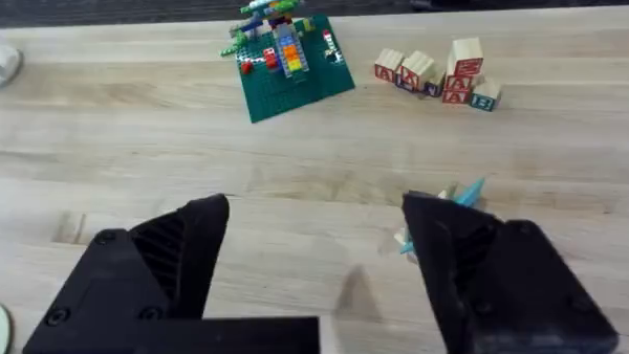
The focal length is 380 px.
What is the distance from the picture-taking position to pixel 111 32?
70.5cm

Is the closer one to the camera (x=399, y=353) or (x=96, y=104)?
(x=399, y=353)

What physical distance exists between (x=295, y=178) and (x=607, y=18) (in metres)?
0.48

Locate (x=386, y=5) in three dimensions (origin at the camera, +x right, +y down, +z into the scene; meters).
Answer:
(0.319, -0.764, 1.700)

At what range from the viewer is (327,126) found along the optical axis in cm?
54.0

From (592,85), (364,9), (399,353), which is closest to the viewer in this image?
(399,353)

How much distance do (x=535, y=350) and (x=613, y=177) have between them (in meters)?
0.44

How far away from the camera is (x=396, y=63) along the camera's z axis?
521 millimetres

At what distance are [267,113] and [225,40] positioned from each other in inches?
6.93

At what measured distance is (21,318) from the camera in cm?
51.1

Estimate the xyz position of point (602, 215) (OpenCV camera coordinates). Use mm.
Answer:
(321, 43, 428)

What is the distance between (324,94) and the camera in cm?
55.8

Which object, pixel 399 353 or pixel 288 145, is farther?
pixel 288 145

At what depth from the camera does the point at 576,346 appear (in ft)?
0.34

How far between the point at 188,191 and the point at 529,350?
0.50 metres

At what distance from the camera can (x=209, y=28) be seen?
66.2 cm

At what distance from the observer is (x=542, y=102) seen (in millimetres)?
494

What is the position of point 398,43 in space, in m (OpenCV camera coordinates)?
(0.126, -0.201, 0.573)

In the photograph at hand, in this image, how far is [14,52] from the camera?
0.72 metres

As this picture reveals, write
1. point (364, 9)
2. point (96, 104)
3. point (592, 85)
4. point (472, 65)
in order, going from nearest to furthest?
1. point (472, 65)
2. point (592, 85)
3. point (96, 104)
4. point (364, 9)

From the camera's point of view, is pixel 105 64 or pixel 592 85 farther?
pixel 105 64

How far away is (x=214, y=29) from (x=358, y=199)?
401mm

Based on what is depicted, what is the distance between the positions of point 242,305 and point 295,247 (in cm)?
9.3
